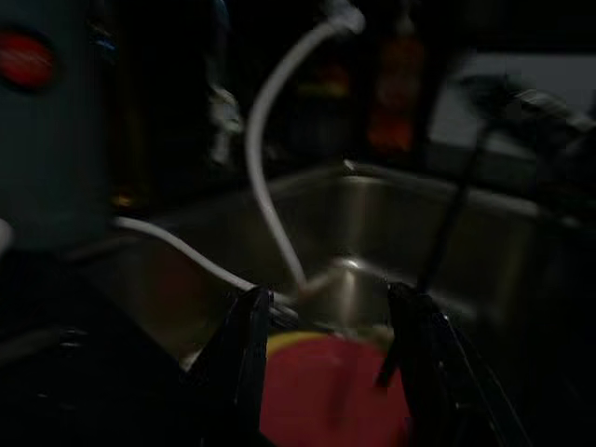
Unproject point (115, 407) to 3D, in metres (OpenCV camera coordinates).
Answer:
(-0.100, 0.099, 0.200)

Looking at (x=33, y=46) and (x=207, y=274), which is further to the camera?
(x=207, y=274)

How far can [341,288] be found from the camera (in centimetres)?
69.0

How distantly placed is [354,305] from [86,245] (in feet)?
1.484

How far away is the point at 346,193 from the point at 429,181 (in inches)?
5.89

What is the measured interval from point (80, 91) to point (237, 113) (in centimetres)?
24.1

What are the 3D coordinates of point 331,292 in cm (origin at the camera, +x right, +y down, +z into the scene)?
(5.2, 12.6, 67.5)

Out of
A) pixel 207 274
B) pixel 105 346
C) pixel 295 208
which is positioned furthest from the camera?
pixel 295 208

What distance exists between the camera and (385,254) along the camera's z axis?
710mm

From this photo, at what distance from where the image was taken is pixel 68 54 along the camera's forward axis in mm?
307

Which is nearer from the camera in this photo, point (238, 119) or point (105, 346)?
point (105, 346)

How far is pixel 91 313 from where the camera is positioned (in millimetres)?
271

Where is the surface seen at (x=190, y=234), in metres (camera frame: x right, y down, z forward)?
(-0.141, 0.015, 0.476)

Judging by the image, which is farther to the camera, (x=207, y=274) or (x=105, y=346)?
(x=207, y=274)

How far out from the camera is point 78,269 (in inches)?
14.49

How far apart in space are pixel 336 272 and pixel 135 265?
381 millimetres

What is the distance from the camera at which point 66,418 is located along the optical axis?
0.192 metres

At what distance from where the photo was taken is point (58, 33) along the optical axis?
0.296 m

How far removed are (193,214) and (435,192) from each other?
0.401m

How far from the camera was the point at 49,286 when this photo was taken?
11.65 inches

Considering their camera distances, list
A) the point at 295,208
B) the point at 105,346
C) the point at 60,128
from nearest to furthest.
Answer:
the point at 105,346, the point at 60,128, the point at 295,208

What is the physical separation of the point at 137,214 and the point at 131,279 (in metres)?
0.081

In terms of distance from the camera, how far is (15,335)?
0.244m
